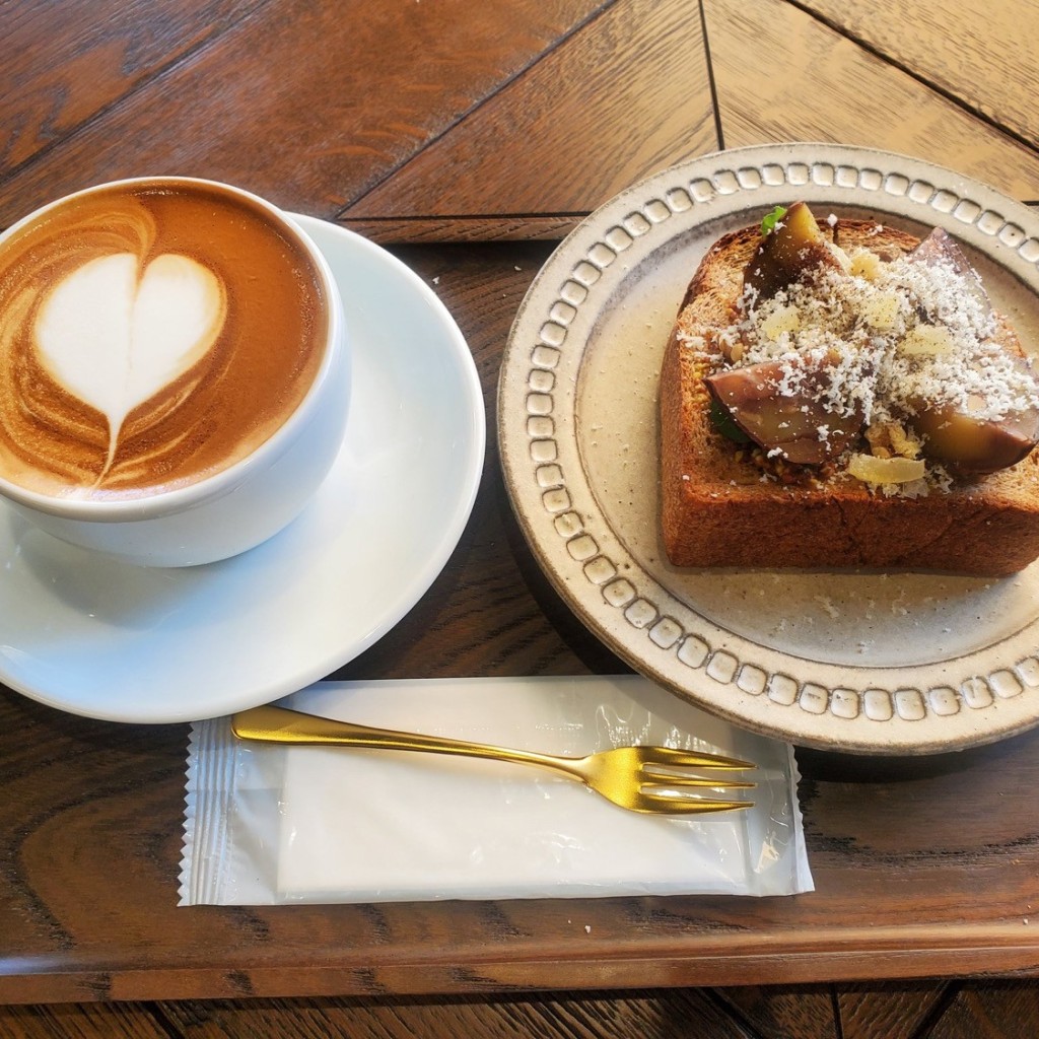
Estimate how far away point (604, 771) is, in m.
0.305
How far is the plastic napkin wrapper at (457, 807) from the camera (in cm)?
30.3
